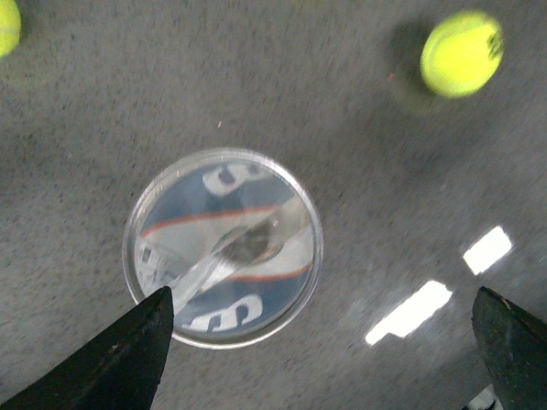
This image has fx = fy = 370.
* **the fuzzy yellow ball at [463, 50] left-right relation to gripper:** Right
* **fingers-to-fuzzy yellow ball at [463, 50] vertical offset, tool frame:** Up: 44 mm
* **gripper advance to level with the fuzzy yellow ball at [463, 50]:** 260 mm
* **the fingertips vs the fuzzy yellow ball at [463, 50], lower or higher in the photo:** Lower
